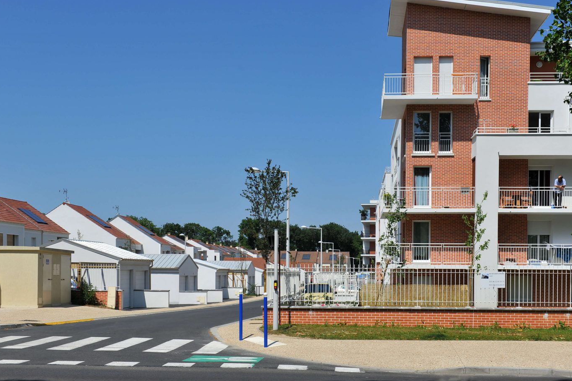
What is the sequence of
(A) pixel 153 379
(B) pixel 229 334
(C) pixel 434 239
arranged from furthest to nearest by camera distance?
(C) pixel 434 239 → (B) pixel 229 334 → (A) pixel 153 379

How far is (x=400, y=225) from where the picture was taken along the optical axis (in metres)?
34.5

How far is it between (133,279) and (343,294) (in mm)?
20501

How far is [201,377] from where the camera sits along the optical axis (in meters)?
12.3

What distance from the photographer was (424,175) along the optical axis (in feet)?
108

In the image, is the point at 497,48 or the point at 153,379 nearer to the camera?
the point at 153,379

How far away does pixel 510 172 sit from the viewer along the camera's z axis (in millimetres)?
30827

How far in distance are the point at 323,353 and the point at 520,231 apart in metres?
17.9

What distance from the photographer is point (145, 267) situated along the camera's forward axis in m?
41.7

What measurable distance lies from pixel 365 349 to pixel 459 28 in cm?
2106

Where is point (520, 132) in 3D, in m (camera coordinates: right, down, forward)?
(11.07, -2.76, 32.00)

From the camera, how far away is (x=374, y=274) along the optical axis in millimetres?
21781

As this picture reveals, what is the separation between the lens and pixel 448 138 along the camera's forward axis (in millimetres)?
32638

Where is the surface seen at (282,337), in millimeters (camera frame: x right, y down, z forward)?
(-88, 3982, 18586)

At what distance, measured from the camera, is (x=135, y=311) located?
113ft

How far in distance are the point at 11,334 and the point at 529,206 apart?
69.0 feet

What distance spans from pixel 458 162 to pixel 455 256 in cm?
515

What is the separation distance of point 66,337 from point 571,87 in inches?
1018

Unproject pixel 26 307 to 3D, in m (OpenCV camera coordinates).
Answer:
(-11.40, 5.13, 30.35)

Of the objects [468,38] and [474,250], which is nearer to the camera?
[474,250]

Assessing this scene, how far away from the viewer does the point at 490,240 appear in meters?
27.5

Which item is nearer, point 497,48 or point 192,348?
point 192,348

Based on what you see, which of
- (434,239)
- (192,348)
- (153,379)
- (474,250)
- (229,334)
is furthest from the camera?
(434,239)
